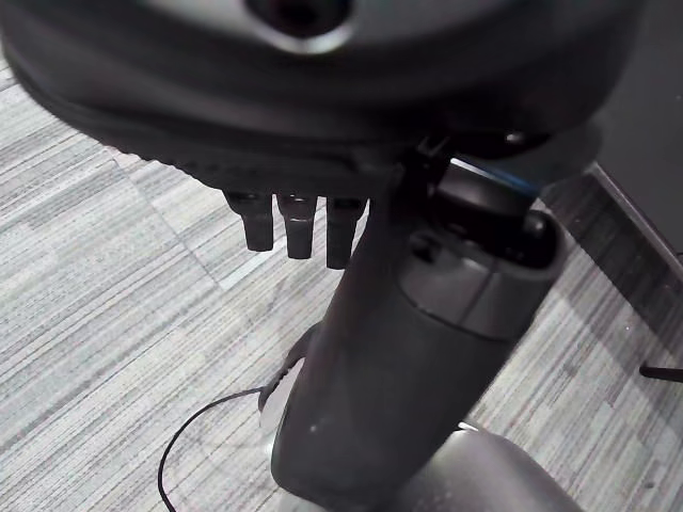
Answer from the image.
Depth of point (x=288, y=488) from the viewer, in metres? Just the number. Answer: 0.127
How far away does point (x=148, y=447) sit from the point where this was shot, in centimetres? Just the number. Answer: 53.7
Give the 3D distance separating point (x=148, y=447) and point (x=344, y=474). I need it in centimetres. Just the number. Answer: 58.6
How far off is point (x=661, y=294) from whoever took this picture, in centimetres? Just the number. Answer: 91.3
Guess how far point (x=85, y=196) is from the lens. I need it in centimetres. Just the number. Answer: 59.5
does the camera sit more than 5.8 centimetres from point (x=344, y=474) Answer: Yes
